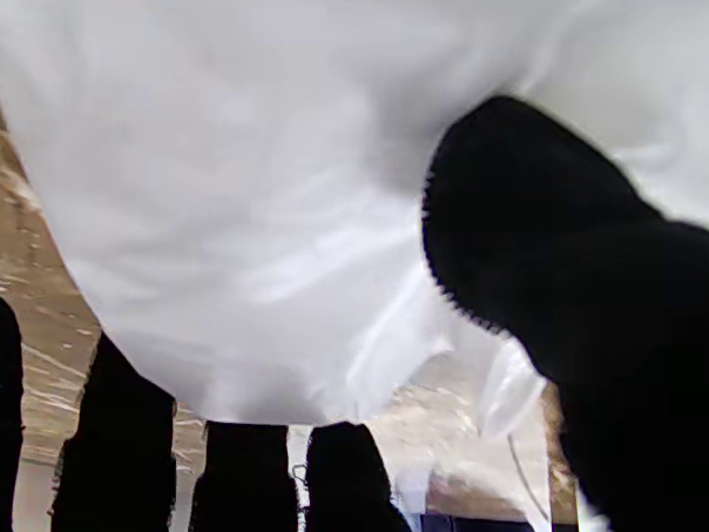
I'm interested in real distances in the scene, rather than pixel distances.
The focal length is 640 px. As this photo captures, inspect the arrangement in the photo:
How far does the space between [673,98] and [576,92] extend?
0.01 metres

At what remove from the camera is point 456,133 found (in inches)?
3.74

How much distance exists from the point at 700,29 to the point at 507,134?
0.089 ft

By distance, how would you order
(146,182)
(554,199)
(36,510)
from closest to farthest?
(554,199), (146,182), (36,510)

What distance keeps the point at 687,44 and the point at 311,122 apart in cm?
4.9

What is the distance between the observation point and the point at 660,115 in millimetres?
104

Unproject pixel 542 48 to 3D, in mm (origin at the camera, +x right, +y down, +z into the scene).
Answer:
(24, -28, 92)

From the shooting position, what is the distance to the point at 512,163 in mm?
85

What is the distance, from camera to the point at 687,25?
9.2 centimetres

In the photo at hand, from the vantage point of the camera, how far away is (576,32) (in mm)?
90

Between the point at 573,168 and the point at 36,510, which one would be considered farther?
the point at 36,510

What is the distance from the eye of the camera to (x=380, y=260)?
0.12m

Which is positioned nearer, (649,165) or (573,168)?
(573,168)

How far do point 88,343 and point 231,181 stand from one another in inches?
5.80

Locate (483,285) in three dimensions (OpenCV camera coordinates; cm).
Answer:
(1.5, 0.3, 8.0)

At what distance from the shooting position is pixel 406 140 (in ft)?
0.33

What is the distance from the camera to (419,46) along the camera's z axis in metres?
0.09

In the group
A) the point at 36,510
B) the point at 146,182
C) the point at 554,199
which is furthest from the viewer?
the point at 36,510

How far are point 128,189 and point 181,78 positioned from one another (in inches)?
0.89

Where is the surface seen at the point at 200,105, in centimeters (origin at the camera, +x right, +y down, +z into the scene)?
(-2.2, -2.3, 9.2)

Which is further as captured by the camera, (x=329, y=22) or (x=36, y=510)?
(x=36, y=510)

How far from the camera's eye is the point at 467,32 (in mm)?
88
